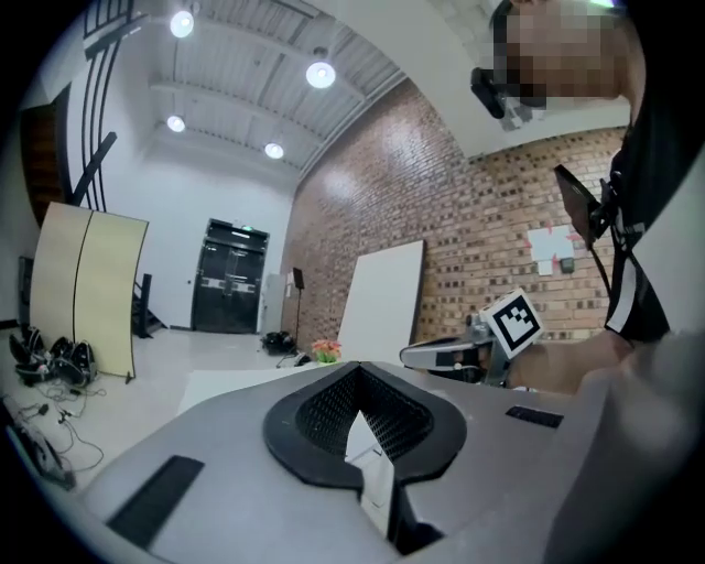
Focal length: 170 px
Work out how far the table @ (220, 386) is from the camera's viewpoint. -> Around 0.52 metres.
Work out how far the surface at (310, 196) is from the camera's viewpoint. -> Around 4.19 metres.
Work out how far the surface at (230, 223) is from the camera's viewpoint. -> Around 4.22 metres.
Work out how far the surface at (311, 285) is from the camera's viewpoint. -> Around 3.14 metres.
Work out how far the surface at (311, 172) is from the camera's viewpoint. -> Around 4.65 metres.
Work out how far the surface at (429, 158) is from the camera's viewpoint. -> Around 1.51 metres.
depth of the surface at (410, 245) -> I'd estimate 1.52 metres.
